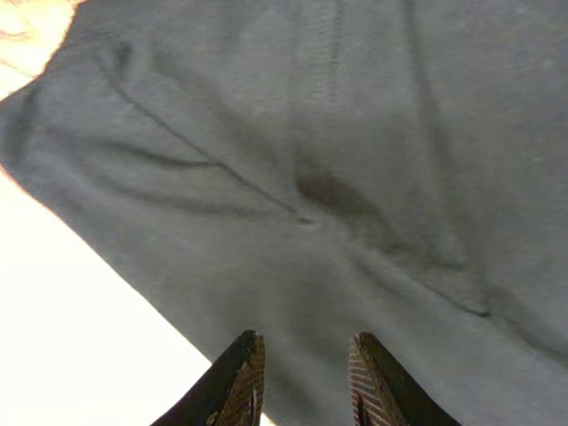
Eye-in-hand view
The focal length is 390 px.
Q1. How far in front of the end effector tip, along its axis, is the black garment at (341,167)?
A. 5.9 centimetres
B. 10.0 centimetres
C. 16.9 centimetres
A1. B

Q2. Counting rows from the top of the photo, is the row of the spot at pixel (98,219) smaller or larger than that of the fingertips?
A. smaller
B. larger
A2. A

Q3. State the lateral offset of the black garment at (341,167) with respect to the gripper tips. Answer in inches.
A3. right by 0.6 inches

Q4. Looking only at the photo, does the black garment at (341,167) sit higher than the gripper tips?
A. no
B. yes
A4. B

